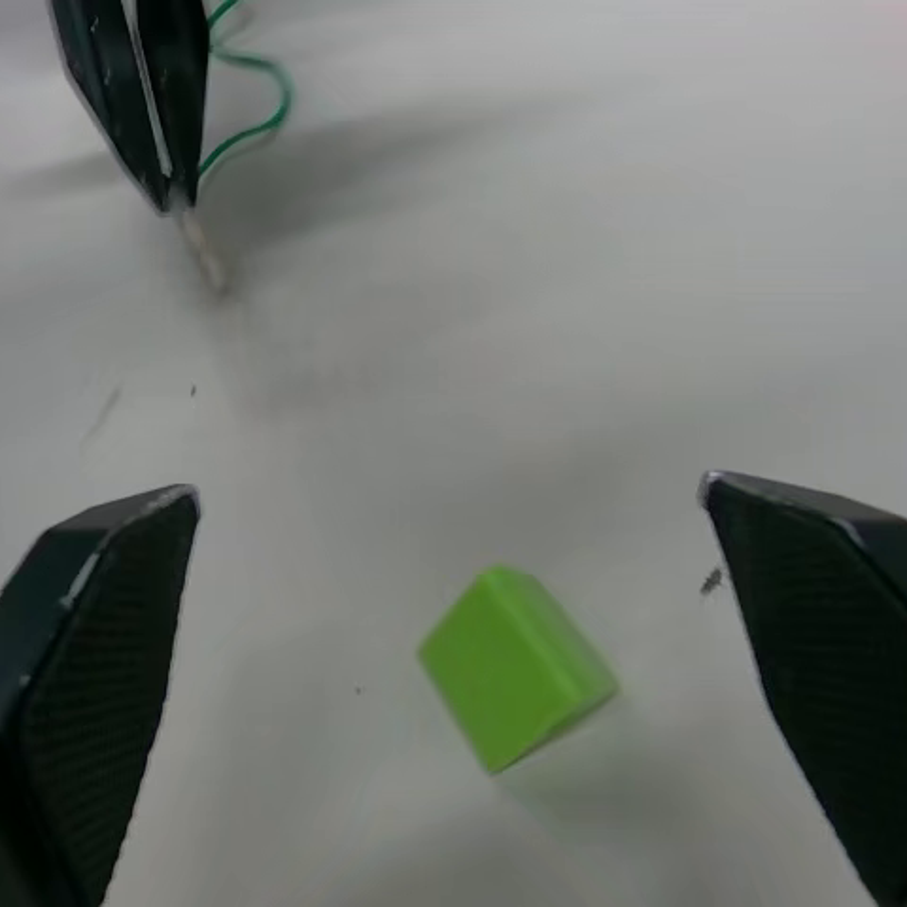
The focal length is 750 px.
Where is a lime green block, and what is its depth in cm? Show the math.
Pixel: (518, 675)
Edges: (463, 598), (558, 734)
Span in the image = sqrt((558 - 463)^2 + (734 - 598)^2) = 166 px
Actual span: about 2.8 cm
Depth = focal length * actual span / span in the image = 750 * 2.8 / 166 = 12.7 cm
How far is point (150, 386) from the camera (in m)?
0.199
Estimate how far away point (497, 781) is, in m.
0.139
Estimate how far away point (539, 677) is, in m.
0.125
